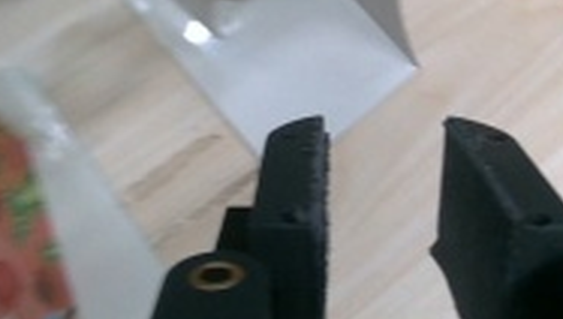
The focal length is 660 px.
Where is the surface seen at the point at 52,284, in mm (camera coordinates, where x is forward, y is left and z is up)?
(267, 90, -49)

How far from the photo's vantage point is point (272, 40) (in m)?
0.306

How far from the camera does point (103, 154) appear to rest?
296 mm

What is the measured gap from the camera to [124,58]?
0.307m

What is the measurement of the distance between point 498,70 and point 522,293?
24.6 cm

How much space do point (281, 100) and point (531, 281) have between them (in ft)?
0.754

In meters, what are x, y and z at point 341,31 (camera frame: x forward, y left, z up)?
(0.307, -0.029, 0.061)

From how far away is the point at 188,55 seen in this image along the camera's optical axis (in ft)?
1.002

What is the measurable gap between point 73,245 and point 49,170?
0.116 ft

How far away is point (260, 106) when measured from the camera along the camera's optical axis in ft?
0.981

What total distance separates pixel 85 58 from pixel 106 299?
110mm

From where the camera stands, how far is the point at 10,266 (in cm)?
24.3

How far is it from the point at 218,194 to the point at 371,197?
0.068 meters

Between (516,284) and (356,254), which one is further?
(356,254)

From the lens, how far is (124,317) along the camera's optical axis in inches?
10.96

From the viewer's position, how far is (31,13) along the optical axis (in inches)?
12.31

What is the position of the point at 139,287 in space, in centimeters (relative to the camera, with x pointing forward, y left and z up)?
(28.2, 5.8, -5.3)

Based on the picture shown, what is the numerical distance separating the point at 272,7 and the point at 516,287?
0.828ft

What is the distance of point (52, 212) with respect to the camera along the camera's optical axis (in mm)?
288
